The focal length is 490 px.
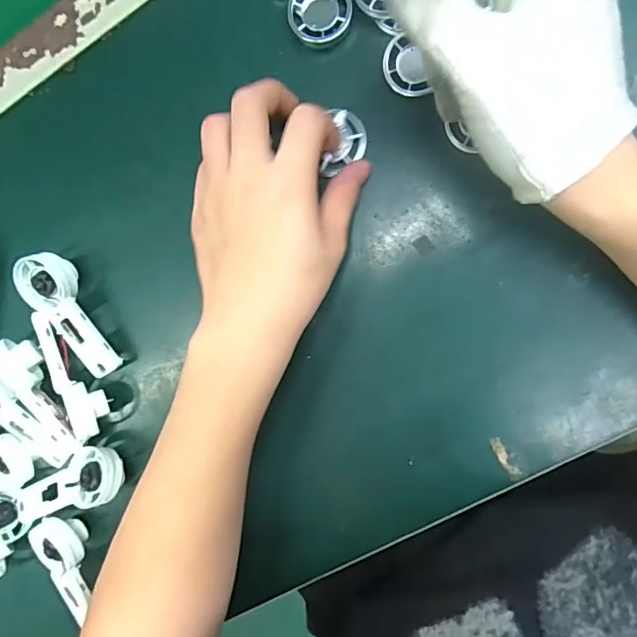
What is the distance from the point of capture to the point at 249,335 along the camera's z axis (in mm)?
257

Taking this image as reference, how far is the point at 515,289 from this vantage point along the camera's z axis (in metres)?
0.30

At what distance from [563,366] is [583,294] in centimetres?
4.6

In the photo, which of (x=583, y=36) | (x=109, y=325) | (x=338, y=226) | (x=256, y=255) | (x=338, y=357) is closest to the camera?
(x=583, y=36)

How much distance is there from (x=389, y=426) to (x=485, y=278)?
0.372ft

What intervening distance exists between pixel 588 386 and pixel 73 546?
35.9cm

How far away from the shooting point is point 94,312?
35.4 cm

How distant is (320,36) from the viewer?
0.30m

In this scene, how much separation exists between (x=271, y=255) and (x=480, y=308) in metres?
0.14

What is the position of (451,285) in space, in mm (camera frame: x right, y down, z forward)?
(85, -21, 309)

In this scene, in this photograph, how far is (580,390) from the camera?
0.30 meters

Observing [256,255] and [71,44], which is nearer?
[256,255]

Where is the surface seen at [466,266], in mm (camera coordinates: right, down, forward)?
(94, -33, 306)

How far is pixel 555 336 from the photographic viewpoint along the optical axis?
301 mm

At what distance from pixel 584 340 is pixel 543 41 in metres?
0.18

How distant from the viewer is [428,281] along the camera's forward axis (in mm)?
310

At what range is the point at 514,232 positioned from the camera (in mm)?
299

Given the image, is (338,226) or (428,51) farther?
(338,226)

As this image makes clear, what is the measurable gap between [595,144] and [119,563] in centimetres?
32.8

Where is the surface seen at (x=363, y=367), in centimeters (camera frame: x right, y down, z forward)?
(3.0, 3.2, 31.9)

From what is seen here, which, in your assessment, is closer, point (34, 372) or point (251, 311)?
point (251, 311)

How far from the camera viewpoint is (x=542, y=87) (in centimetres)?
19.1

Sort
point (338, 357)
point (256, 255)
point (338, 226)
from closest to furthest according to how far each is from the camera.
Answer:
1. point (256, 255)
2. point (338, 226)
3. point (338, 357)
